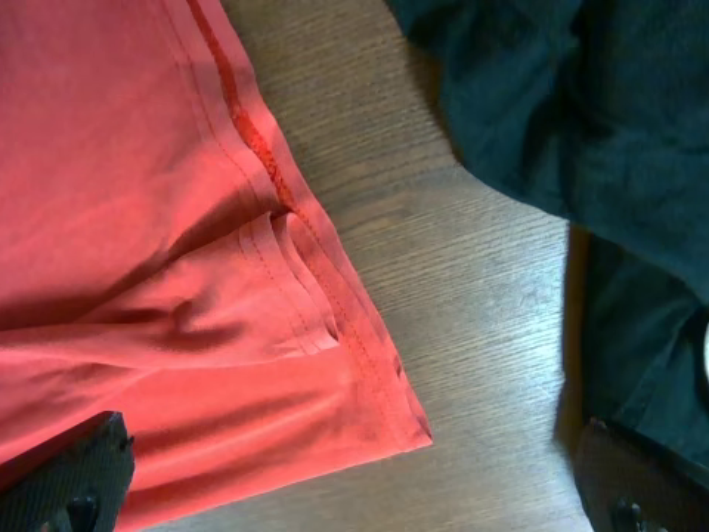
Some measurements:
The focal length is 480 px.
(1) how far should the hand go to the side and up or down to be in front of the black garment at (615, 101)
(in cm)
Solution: right 9 centimeters / up 5 centimeters
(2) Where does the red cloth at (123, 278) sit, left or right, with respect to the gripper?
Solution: left
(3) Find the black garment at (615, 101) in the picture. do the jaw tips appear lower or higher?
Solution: lower
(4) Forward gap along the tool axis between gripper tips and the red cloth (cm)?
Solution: about 12 centimeters
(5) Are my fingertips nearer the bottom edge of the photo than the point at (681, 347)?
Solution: yes
